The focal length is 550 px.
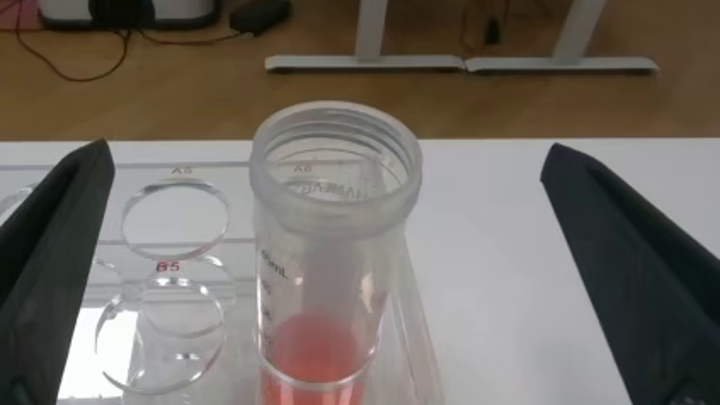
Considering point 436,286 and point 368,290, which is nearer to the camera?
point 368,290

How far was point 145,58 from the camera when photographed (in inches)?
61.72

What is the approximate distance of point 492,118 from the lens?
5.029ft

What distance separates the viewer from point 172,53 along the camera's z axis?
160.4cm

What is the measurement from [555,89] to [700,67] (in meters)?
0.53

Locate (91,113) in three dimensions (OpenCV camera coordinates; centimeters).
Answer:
(-71.1, -23.6, 136.6)

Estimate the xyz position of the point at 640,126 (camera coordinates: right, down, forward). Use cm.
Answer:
(73.9, -20.4, 156.7)

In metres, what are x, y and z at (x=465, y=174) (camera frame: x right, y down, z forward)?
(0.049, -0.014, 0.273)

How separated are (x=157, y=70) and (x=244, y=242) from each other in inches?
58.43

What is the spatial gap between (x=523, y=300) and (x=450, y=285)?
2.8cm

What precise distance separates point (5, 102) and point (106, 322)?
4.893ft

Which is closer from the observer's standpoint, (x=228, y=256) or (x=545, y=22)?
(x=228, y=256)

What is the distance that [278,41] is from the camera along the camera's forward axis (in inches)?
67.34

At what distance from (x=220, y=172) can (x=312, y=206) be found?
0.10 m

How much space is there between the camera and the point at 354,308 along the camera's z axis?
0.370 ft

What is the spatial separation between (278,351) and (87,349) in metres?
0.09

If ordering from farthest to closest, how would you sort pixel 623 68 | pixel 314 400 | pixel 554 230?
pixel 623 68 → pixel 554 230 → pixel 314 400

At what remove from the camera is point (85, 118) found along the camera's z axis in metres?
1.35

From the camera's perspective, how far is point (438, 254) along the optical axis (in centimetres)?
23.7

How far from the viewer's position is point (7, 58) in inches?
59.33

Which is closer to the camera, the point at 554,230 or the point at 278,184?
the point at 278,184

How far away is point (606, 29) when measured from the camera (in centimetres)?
195.6

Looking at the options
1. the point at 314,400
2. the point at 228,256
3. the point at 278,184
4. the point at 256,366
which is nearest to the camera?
the point at 278,184
